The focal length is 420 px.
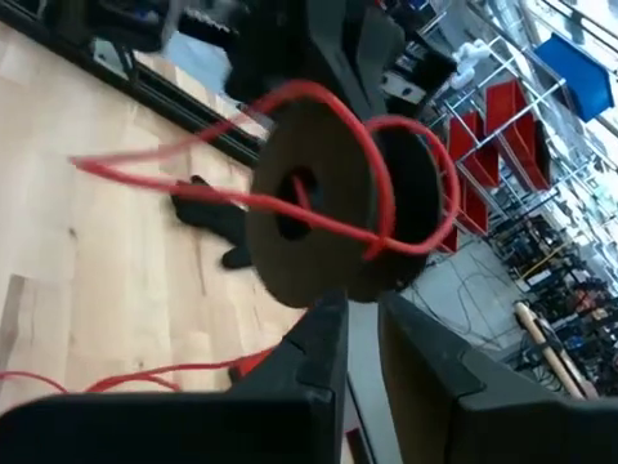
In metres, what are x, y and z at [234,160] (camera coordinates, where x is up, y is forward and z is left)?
(0.118, 0.696, 0.122)

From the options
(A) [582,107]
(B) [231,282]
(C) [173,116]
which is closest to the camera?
(B) [231,282]

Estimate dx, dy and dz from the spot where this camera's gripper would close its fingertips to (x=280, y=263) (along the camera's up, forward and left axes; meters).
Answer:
(0.008, 0.042, 0.025)

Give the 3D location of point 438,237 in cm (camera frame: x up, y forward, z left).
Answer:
(-0.2, 12.9, -4.1)

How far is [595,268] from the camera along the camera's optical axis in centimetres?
409.5

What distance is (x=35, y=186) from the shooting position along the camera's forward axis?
0.377 metres

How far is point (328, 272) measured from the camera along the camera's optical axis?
135mm

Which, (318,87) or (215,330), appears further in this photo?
(215,330)

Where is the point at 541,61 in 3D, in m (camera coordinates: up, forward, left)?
(1.147, 2.717, -1.563)

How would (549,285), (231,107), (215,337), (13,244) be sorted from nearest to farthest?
(13,244)
(215,337)
(231,107)
(549,285)

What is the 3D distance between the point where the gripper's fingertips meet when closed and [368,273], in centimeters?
2.4

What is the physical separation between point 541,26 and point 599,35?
67.1cm

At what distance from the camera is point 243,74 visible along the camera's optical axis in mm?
178

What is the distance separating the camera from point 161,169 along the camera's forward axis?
1.743 ft

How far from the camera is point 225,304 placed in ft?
1.546

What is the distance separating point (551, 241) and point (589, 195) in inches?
23.40

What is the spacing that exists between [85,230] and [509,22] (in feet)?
16.723

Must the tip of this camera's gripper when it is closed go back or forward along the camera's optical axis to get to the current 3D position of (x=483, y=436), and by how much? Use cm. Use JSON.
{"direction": "back", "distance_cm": 5.8}

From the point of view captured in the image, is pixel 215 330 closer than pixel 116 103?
Yes

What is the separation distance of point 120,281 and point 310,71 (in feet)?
0.977

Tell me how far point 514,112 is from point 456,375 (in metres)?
3.138

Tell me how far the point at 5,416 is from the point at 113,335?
345 millimetres

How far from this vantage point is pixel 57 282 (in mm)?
337

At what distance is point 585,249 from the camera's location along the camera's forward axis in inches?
164.88

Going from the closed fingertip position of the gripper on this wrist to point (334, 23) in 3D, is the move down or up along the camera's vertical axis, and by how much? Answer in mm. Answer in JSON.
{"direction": "up", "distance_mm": 103}

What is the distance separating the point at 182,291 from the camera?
43.2 cm

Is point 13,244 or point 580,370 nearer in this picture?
point 13,244
